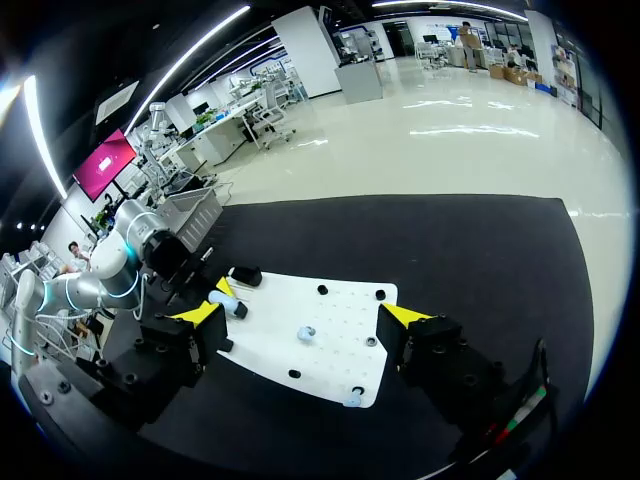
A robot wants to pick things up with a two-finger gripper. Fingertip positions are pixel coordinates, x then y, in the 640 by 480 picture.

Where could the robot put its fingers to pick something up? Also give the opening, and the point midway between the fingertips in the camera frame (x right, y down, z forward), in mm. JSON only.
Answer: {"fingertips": [[323, 400], [386, 398]], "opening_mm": 71, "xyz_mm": [50, 181, 173]}

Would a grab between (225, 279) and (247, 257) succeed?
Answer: No

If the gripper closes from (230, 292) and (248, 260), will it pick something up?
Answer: Yes

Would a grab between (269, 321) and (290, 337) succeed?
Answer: No

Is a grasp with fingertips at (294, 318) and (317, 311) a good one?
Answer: No

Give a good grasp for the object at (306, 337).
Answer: [[295, 339], [323, 332]]

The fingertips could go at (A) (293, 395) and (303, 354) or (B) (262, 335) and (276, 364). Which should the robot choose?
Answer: A

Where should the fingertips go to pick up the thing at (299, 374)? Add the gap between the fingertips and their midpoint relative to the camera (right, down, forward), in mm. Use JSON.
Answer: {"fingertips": [[293, 386], [299, 363]], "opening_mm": 32, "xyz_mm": [-14, 173, 217]}

